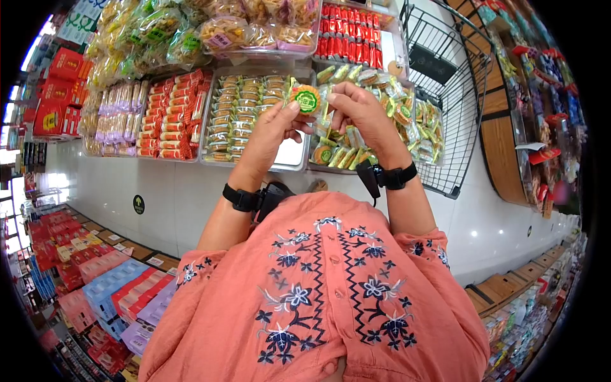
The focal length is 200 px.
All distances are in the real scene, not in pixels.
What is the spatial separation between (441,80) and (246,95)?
3.177 ft

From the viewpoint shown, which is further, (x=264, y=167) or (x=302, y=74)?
(x=302, y=74)

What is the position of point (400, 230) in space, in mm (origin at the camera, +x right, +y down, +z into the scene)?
(192, 74, 311)

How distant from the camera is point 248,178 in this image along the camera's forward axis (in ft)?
1.027

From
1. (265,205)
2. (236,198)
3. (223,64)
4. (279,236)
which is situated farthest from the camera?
(223,64)

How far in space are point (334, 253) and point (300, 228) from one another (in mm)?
92

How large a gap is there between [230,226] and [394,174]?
11.26 inches

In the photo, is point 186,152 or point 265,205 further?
point 186,152

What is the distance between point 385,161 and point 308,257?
197 millimetres

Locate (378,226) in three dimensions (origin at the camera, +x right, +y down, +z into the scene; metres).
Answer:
(0.135, 0.059, 0.290)

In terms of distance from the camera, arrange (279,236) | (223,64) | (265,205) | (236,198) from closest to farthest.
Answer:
(279,236), (236,198), (265,205), (223,64)

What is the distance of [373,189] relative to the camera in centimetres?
34.2

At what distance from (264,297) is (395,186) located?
26.0 centimetres

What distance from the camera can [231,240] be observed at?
321 mm

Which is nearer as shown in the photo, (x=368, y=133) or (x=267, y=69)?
(x=368, y=133)

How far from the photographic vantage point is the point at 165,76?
474 millimetres

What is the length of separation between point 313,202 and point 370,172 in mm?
119

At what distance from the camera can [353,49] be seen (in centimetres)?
44.4

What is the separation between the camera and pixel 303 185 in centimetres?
127.1

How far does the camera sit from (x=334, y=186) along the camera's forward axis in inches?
52.53

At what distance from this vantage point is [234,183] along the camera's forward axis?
1.030ft

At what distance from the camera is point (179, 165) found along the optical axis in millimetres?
1385

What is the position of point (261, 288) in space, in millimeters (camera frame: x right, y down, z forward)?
(-33, 98, 175)
